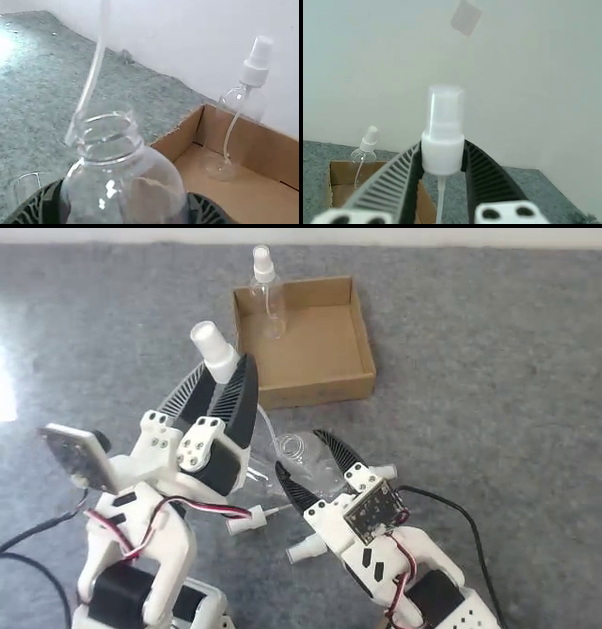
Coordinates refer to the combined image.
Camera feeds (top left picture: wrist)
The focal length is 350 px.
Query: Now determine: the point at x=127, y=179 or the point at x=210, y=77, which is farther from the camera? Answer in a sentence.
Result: Measured from the camera, the farther of the point at x=127, y=179 and the point at x=210, y=77 is the point at x=210, y=77.
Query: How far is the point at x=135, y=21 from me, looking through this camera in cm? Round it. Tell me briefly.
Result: The depth at the point at x=135, y=21 is 62 cm.
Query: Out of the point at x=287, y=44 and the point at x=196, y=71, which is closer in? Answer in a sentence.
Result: The point at x=287, y=44 and the point at x=196, y=71 differ in depth, and the closer of them is the point at x=287, y=44.
